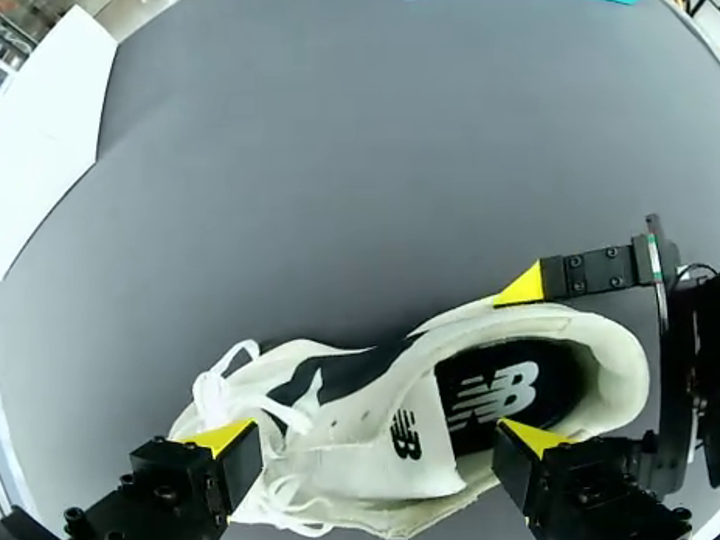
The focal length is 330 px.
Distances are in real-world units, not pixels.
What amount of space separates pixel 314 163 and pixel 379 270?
99mm

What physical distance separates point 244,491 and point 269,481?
0.152 feet

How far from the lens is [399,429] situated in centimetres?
11.0

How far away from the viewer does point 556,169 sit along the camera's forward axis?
216 mm

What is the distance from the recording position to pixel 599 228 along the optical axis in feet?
0.67

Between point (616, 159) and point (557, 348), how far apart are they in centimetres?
19.3

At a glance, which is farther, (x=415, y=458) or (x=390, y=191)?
(x=390, y=191)

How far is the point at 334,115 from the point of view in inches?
9.82

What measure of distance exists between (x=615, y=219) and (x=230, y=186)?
0.32 m

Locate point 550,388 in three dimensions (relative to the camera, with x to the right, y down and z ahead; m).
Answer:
(0.099, 0.060, 0.142)

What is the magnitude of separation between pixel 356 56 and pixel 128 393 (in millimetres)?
379

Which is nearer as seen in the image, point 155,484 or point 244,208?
point 155,484

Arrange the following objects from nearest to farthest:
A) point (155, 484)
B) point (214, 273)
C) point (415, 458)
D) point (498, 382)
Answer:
point (155, 484), point (415, 458), point (498, 382), point (214, 273)

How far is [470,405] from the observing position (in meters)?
0.16

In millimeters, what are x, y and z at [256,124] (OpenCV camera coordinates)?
(-91, -129, 260)

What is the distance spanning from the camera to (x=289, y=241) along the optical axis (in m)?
0.23

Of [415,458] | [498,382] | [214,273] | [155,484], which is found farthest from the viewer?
[214,273]

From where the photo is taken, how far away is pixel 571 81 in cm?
22.8

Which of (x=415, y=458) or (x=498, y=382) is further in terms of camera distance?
(x=498, y=382)

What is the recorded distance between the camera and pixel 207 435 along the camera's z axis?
0.08 meters

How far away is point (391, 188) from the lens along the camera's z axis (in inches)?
9.09

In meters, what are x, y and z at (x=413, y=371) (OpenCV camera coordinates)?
(0.020, 0.039, 0.120)

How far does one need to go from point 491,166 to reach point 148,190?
0.31m
